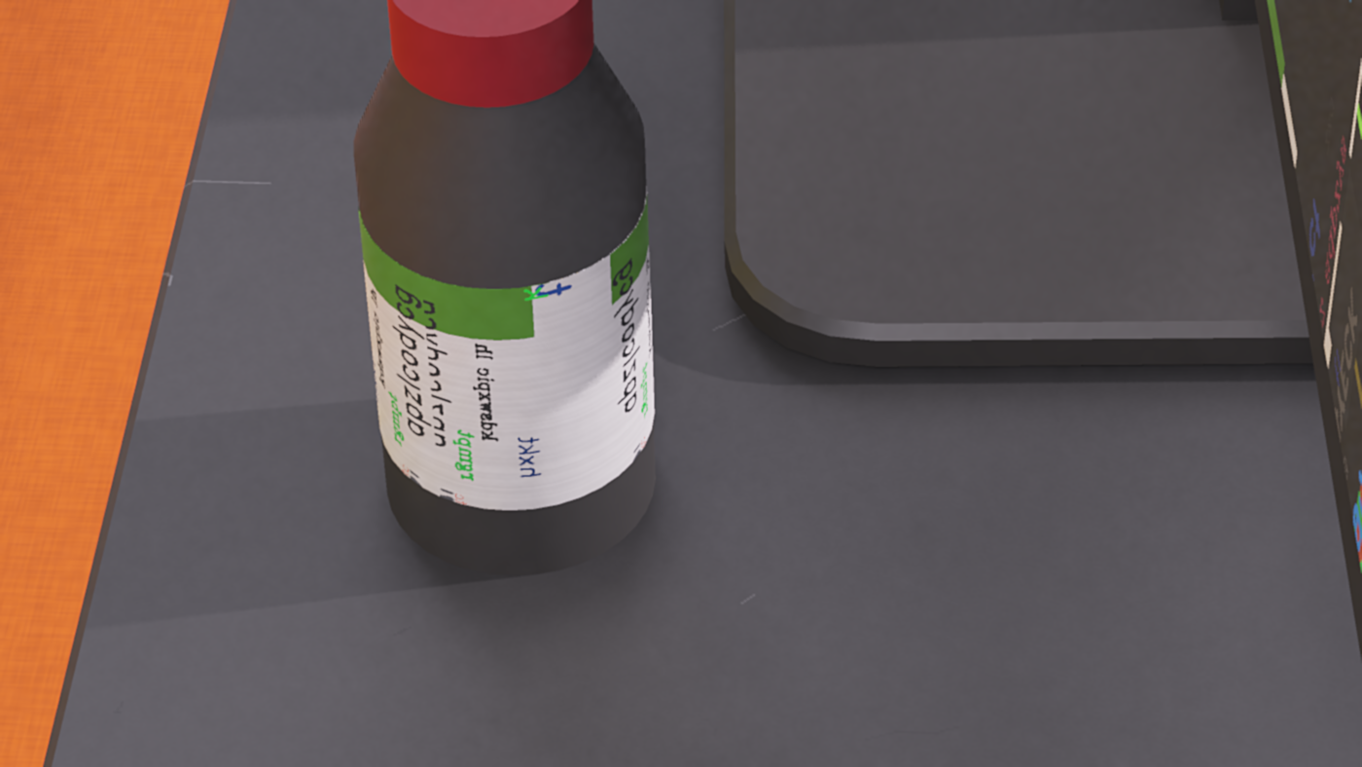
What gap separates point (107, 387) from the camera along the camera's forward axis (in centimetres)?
172.7

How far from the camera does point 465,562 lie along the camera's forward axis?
624 mm

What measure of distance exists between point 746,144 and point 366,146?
11.7cm

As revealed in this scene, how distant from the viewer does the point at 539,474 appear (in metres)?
0.608

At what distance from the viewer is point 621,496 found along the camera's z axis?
0.622 m

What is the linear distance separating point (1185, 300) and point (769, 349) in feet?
0.231

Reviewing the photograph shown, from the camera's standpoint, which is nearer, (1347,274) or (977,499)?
(1347,274)

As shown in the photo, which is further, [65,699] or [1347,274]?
[65,699]

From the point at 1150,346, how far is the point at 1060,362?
0.050ft

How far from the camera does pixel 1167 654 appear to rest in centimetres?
60.9

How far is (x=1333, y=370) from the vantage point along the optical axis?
510 millimetres

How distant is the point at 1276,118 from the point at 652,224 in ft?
0.494

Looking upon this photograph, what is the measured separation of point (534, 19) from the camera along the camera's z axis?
560mm

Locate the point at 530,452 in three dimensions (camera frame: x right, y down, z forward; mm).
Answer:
(-23, 11, 605)

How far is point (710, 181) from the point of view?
0.693 meters

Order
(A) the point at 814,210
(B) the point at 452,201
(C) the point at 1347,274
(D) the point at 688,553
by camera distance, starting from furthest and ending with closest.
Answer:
(A) the point at 814,210 → (D) the point at 688,553 → (B) the point at 452,201 → (C) the point at 1347,274

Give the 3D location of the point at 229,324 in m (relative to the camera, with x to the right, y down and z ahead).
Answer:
(-0.077, -0.010, 0.668)
